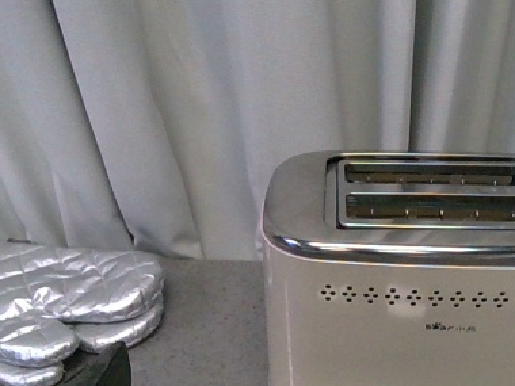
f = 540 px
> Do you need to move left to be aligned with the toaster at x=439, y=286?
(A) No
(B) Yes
A
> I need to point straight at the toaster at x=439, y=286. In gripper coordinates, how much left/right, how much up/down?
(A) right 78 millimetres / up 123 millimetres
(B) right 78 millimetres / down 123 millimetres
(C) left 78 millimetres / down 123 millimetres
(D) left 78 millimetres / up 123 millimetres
B
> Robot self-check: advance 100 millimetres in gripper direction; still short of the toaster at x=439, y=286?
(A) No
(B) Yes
B
